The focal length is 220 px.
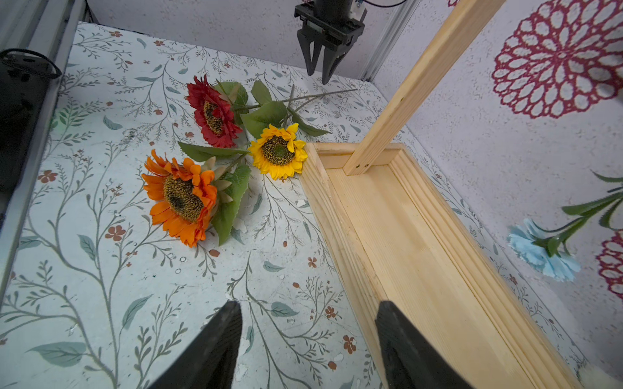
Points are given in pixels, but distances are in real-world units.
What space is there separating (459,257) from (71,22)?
0.749 metres

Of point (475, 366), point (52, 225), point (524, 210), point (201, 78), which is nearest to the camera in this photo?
point (52, 225)

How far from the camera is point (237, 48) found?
57.1 cm

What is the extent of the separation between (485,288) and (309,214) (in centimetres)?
29.6

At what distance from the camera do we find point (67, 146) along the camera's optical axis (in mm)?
252

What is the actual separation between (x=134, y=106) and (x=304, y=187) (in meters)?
0.273

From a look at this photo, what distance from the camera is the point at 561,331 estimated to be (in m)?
0.395

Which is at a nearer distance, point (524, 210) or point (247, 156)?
point (247, 156)

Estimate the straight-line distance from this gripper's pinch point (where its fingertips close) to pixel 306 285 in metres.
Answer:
0.181

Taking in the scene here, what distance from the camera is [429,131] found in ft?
2.058

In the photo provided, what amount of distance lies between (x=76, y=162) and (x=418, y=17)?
81.4 cm

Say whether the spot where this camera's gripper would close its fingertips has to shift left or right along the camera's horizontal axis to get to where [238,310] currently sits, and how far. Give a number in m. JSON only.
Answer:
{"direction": "left", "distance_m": 0.031}

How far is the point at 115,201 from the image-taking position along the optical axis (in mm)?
239

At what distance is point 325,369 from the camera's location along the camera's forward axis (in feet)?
0.739

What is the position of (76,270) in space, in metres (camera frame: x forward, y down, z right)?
(0.196, 0.068, -0.209)

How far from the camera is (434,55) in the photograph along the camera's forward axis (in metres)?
0.254

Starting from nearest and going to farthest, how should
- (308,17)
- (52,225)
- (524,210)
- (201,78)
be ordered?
1. (52,225)
2. (308,17)
3. (201,78)
4. (524,210)

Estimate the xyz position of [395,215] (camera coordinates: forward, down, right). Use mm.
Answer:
(393, 42, 157)

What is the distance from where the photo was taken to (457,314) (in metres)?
0.320

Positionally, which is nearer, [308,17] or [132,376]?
[132,376]

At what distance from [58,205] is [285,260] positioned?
239 millimetres

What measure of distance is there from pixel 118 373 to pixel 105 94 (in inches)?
12.98

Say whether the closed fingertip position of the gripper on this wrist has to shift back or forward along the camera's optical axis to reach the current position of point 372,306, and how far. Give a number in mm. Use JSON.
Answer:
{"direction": "forward", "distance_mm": 145}

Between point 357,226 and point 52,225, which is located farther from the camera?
point 357,226

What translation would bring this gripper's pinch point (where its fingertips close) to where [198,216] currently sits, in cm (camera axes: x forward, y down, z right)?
(12.3, -2.7, -11.2)

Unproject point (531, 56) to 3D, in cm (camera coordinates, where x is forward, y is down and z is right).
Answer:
(44.0, -25.3, 45.1)

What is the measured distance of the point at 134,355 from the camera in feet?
0.592
